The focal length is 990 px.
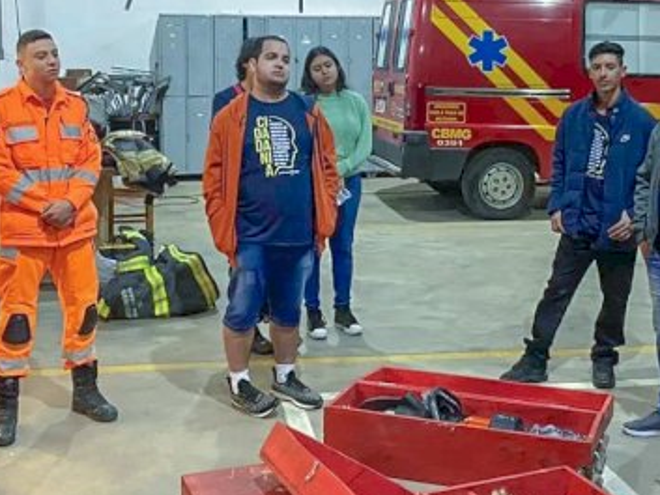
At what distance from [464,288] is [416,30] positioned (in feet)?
9.93

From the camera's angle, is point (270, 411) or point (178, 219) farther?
point (178, 219)

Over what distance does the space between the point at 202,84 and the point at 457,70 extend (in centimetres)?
382

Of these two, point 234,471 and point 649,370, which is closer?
point 234,471

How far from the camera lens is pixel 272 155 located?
4241 mm

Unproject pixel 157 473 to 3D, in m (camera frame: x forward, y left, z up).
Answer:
(3.85, 0.65, -0.85)

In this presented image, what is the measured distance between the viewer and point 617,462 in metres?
3.94

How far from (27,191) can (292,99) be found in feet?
3.88

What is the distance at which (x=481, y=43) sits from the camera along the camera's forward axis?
29.0 feet

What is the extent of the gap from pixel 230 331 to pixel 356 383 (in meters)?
0.70

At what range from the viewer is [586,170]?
14.8 feet

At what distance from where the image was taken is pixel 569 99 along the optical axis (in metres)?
9.07

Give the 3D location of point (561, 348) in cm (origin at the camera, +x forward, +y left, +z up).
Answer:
(546, -127, -55)

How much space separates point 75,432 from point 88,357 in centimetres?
31

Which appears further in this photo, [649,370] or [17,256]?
[649,370]

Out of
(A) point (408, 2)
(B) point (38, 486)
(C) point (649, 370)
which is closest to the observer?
(B) point (38, 486)

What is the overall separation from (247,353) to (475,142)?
5.13m

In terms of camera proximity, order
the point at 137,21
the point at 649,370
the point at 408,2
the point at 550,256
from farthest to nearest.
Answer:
the point at 137,21
the point at 408,2
the point at 550,256
the point at 649,370

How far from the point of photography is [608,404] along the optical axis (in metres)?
3.73

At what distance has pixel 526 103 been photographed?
9053 mm

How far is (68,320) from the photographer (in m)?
4.29

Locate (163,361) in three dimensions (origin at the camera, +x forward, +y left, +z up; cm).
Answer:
(518, 85, -58)

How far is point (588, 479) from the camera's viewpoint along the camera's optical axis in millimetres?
3314
